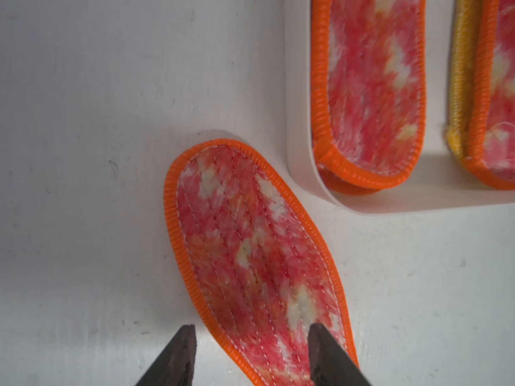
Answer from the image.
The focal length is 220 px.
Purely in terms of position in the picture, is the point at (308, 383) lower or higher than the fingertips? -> In the picture, the point at (308, 383) appears lower than the fingertips.
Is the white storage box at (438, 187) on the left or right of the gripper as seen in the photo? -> Right, no doubt.
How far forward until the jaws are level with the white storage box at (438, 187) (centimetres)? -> About 6.9 cm, forward only.
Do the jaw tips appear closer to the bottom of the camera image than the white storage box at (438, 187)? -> Yes.
